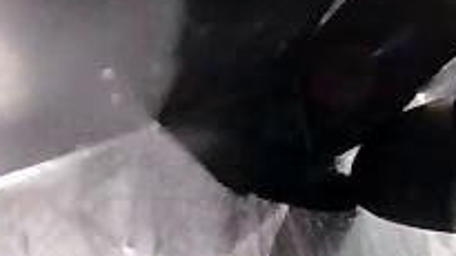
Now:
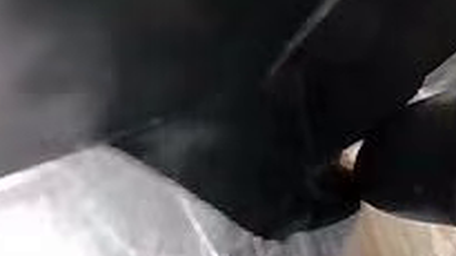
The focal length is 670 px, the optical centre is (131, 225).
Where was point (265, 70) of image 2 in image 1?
on the gripper
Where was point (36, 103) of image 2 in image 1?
moved
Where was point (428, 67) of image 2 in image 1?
on the gripper
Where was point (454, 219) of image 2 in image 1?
on the gripper
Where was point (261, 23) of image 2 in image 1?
on the gripper
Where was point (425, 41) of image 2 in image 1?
on the gripper
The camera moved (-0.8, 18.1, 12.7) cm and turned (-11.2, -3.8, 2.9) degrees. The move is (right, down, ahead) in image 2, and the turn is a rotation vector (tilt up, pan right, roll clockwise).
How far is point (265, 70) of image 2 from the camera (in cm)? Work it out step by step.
Match in image 1: it moves with the camera, so can't triangulate
Depth ≈ 9.7 cm
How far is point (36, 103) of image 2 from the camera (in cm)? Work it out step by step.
Match in image 1: it moved, so can't triangulate
Depth ≈ 7.6 cm
